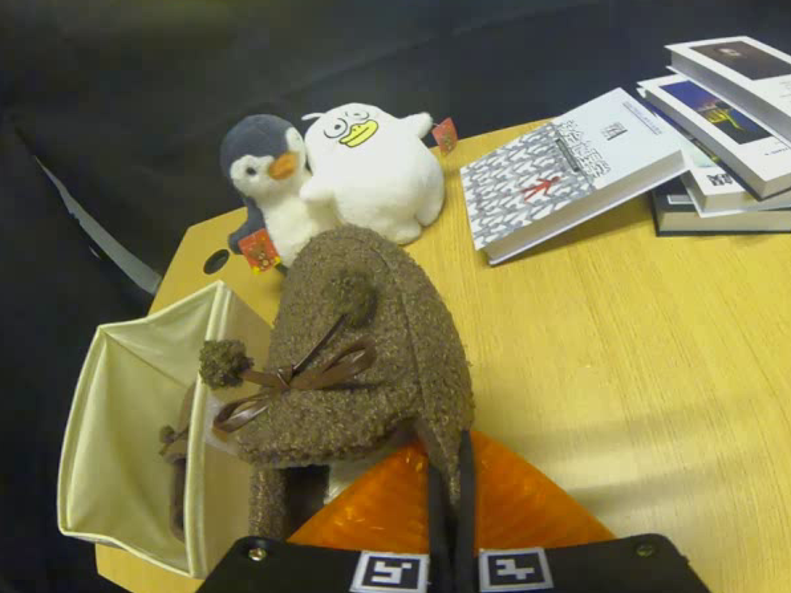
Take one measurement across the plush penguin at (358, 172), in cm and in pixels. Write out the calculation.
Physical size ~ 15.7 cm
Endpoints: (312, 170), (442, 176)
Size in pixels = sqrt((442 - 312)**2 + (176 - 170)**2) = 130 px
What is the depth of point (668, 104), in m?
0.43
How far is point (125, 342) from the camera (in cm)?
36.0
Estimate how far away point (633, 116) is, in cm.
44.0
